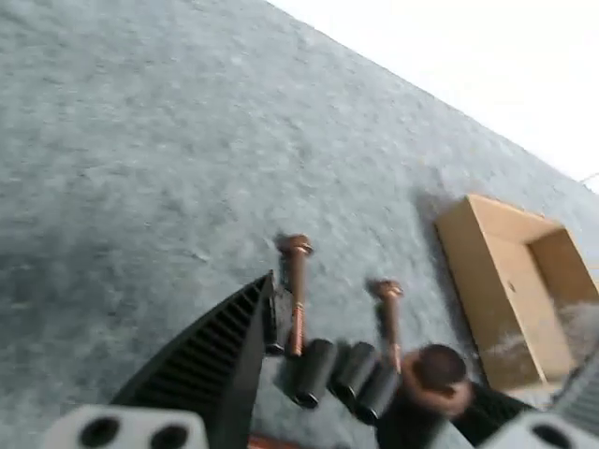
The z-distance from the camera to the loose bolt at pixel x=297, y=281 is 25 centimeters.
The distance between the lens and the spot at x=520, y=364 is 28 centimeters.
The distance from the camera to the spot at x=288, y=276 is 25 centimeters.
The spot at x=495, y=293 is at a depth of 30 centimeters.
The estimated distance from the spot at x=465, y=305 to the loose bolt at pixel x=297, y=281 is 15 centimeters.
